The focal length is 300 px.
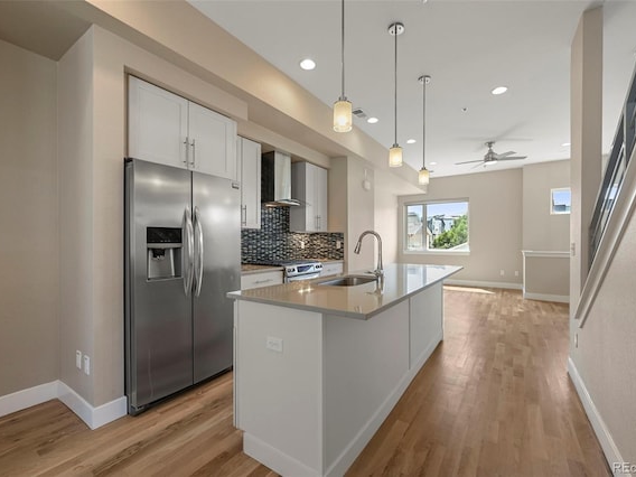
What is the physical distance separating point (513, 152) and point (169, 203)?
578 cm

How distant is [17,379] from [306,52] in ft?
11.5

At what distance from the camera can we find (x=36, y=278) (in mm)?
2327

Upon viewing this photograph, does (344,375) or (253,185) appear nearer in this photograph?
(344,375)

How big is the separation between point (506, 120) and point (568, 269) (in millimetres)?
3440

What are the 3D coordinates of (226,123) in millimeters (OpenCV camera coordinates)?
(-877, -1109, 2927)

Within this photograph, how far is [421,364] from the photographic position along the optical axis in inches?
115

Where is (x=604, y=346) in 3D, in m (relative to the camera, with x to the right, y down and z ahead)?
(1.74, 0.65, 1.76)

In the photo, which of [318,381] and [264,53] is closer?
[318,381]

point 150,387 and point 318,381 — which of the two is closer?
point 318,381

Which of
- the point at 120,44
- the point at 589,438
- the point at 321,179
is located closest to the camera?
the point at 589,438

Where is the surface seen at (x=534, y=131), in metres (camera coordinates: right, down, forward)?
(3.50, -1.72, 4.73)

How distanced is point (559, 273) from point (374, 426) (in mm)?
5946

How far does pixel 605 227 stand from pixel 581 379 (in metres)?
1.29

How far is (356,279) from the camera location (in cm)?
261

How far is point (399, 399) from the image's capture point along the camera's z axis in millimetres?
2311

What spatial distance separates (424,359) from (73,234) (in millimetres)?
3233

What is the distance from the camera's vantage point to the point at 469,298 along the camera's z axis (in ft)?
20.1

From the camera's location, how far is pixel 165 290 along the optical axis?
2309 millimetres

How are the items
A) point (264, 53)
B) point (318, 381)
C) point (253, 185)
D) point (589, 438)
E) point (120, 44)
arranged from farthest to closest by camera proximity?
point (253, 185) → point (264, 53) → point (120, 44) → point (589, 438) → point (318, 381)

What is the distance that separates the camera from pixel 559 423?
6.44 feet

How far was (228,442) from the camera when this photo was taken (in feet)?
6.02

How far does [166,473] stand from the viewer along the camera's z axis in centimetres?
160
